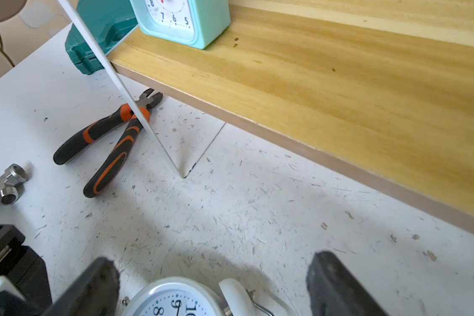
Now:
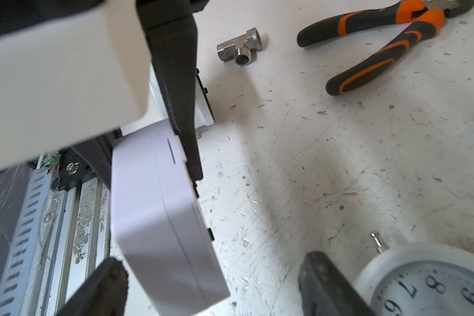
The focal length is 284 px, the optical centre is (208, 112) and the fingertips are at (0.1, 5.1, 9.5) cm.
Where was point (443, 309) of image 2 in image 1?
out of view
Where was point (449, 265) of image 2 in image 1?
[162, 292]
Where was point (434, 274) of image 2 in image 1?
[157, 304]
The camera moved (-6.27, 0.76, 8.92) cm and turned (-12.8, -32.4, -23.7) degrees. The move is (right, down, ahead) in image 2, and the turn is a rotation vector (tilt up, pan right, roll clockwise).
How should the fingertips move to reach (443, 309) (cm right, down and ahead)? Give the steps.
Match in image 1: out of view, so can't triangulate
Depth: about 12.7 cm
Right of the camera: about 10.6 cm
Down from the camera: about 8.3 cm
From the fingertips = (right, down, depth) - fingertips = (10.6, 8.3, 12.7) - (0.1, 5.1, 9.5) = (10.5, 3.2, 3.2) cm
Between the fingers? no
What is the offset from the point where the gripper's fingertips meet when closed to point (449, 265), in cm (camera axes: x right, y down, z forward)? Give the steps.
Match in image 1: (162, 292)
Lens distortion: small
Without the rotation = (162, 292) rotated by (12.8, 32.4, 23.7) degrees = (269, 216)
Shift in x = 269 - 449 = -180 px
Pixels from centre = 269 - 208 = 61 px
Depth = (focal length * move right - pixels from centre * move ahead) / shift = (284 * (-6.27) - 61 * 8.92) / (-180) = (-1780.68 - 544.12) / (-180) = -2324.8 / (-180) = 12.9 cm
Right of the camera: about 11.0 cm
Down from the camera: about 6.5 cm
From the fingertips = (right, down, depth) - fingertips = (11.0, 6.5, 12.9) - (0.1, 5.1, 9.5) = (10.9, 1.4, 3.4) cm
Between the fingers? no
